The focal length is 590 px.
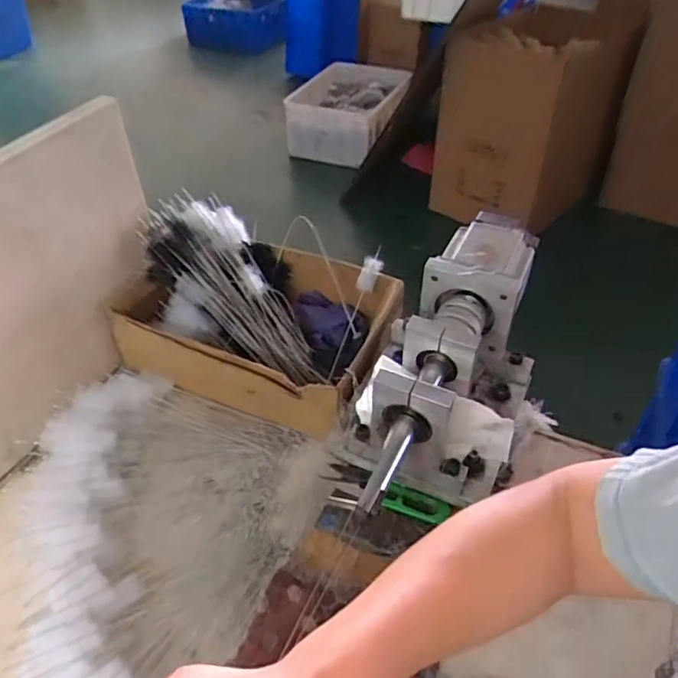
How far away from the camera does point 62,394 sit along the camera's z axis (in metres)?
0.614

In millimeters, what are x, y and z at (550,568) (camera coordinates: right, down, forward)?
(124, 134, 346)

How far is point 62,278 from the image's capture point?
59.0cm

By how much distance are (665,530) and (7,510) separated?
19.93 inches

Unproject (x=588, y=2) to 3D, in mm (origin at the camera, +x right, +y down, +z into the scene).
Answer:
(972, -1309, 2297)

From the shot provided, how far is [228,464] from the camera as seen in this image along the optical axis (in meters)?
0.588

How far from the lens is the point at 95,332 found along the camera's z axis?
0.642m

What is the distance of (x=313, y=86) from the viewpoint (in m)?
2.679

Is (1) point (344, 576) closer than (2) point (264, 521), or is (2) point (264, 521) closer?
(1) point (344, 576)

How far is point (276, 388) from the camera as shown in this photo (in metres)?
0.572

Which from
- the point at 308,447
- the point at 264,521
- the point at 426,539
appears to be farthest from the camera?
the point at 308,447

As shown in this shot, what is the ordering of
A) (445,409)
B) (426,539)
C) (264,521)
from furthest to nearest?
(264,521)
(445,409)
(426,539)

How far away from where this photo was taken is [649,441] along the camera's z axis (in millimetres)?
903

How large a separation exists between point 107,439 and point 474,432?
1.122 ft

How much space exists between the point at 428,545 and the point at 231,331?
1.227 feet

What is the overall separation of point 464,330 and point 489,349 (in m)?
0.083

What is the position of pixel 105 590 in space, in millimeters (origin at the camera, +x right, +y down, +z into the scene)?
(-187, 201, 471)

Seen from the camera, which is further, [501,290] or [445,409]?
[501,290]

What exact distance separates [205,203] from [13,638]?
1.516ft

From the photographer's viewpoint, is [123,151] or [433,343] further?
[123,151]

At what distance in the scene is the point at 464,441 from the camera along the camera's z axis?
51.6 centimetres

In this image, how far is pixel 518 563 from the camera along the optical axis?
0.337m

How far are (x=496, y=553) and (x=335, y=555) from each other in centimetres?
17.8
